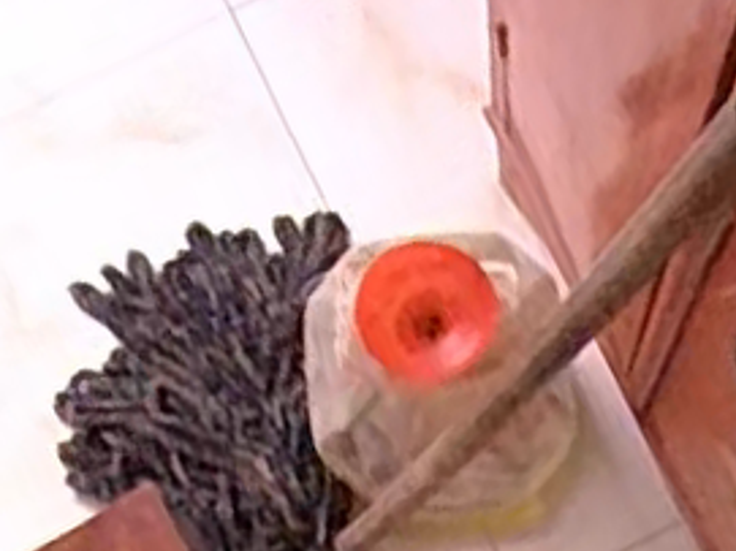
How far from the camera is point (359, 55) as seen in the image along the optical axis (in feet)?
6.112

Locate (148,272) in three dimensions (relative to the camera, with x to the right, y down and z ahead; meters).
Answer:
(-0.252, -0.002, 1.833)

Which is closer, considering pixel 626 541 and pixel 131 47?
pixel 626 541

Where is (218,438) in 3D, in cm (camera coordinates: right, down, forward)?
(-16.4, 18.0, 173.7)

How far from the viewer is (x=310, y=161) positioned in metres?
1.836

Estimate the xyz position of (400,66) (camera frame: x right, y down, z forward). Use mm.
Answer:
(39, -242, 1855)

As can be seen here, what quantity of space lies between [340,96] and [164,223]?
253 mm

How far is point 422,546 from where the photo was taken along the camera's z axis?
1722 millimetres

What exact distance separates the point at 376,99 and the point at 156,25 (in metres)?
0.278

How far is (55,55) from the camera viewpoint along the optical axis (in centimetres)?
188.5

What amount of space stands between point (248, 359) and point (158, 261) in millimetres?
174

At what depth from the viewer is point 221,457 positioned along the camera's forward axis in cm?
173.5

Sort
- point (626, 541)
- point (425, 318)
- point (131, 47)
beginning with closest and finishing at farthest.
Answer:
point (425, 318) → point (626, 541) → point (131, 47)

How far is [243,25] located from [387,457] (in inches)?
26.14

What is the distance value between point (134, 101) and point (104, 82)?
4.6 centimetres

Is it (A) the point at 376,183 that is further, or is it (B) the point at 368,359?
(A) the point at 376,183

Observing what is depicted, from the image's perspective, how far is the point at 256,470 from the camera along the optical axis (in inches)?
67.66

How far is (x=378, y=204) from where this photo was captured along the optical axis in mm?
1825

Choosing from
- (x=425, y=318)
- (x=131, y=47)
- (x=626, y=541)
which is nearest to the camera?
(x=425, y=318)

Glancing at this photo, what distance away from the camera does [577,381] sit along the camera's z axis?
154.5cm

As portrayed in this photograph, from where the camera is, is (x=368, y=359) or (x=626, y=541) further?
(x=626, y=541)

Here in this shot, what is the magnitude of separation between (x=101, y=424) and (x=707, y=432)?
0.745 m

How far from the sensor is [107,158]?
1.863m
